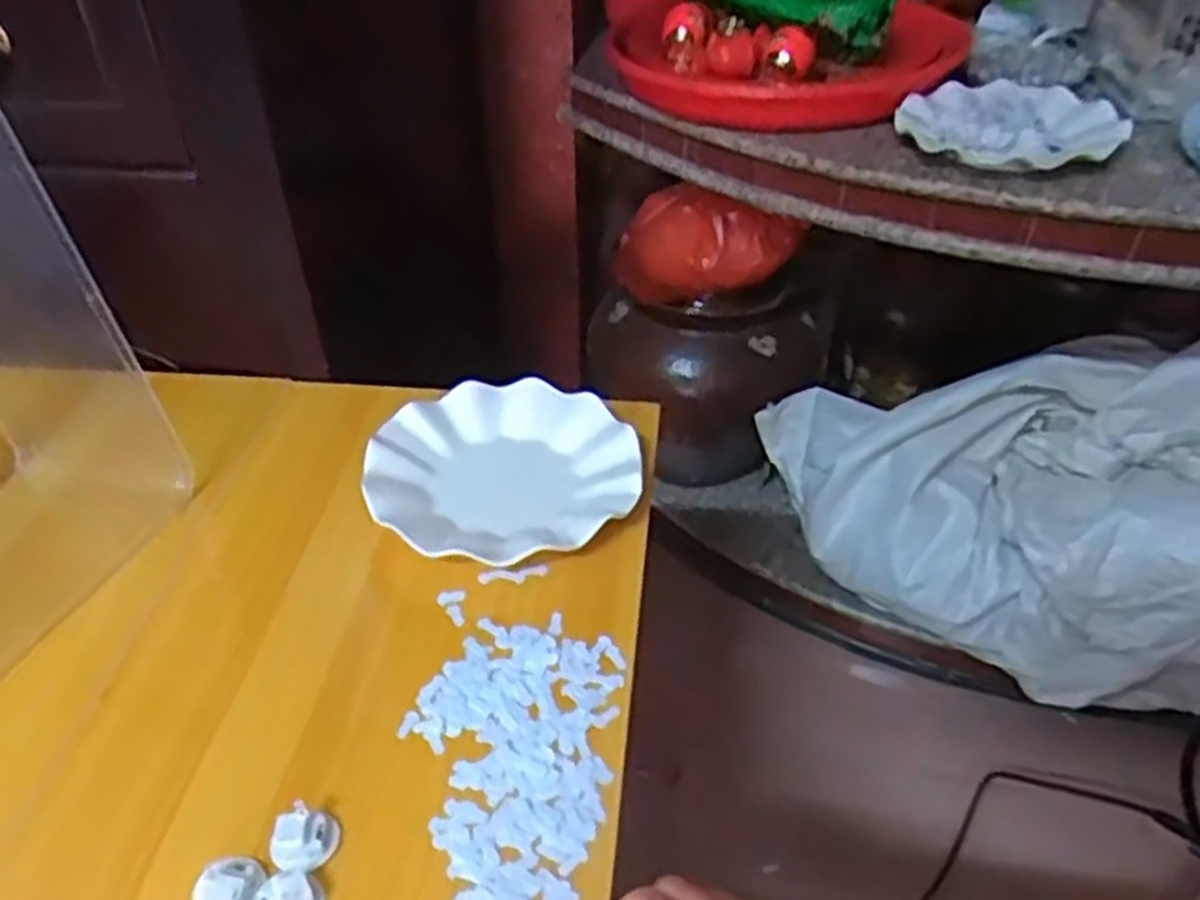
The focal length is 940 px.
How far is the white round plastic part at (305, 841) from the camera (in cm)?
44.7
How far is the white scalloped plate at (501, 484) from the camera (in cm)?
64.3
